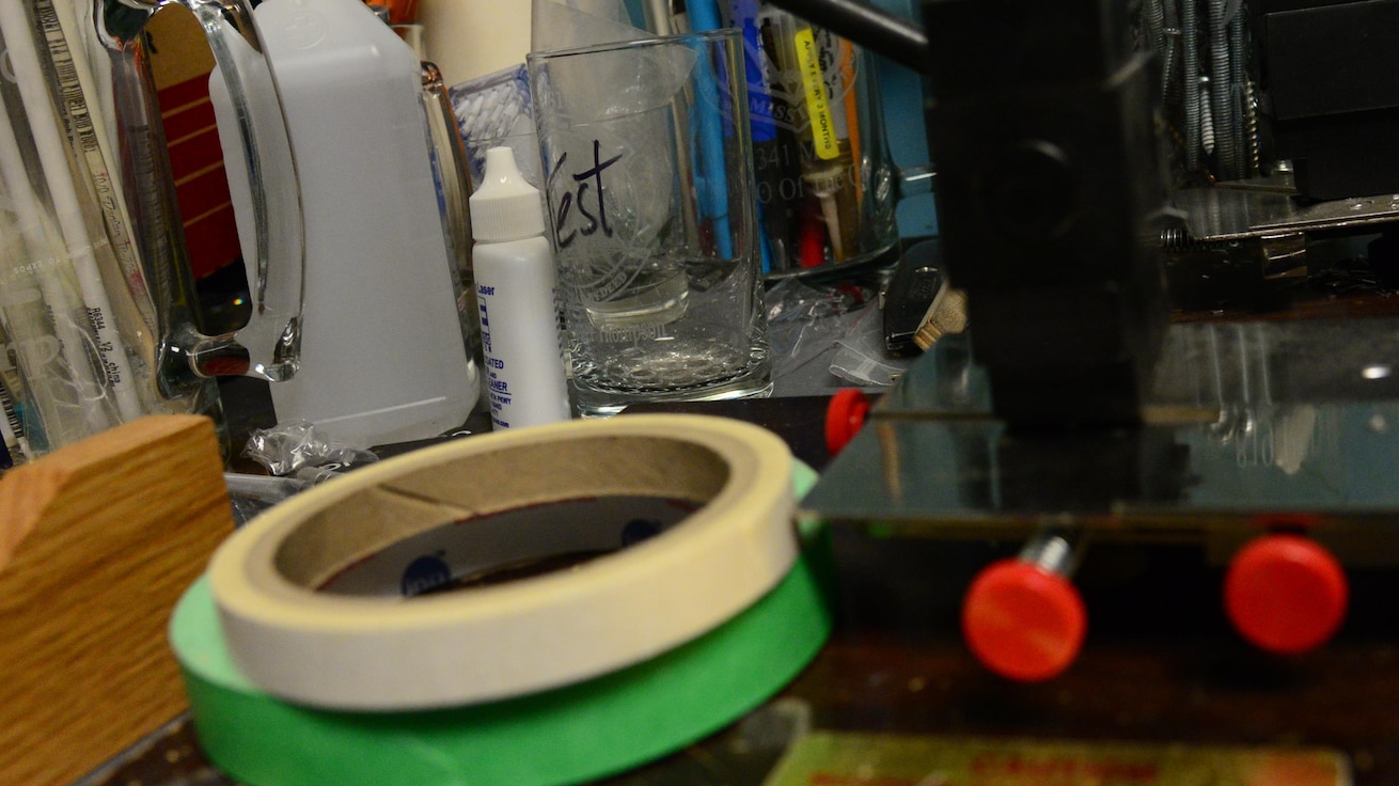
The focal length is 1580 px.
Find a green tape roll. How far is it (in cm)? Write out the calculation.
Pixel: (492, 731)
Edge pixels: (204, 750), (813, 654)
Size in pixels = √((813 - 204)² + (750 - 654)²) = 617 px
Actual size ≈ 10.7 cm
Depth = focal length × actual size / size in pixels = 1580 × 10.7 / 617 = 27.4 cm
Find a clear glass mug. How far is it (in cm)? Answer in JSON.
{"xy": [42, 175], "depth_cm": 46.6}
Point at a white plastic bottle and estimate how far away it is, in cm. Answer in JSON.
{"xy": [356, 207], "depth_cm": 50.0}
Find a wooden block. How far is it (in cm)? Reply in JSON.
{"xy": [37, 630], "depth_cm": 31.5}
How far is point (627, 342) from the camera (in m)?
0.528
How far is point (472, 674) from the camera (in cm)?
26.4
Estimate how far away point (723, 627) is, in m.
0.283
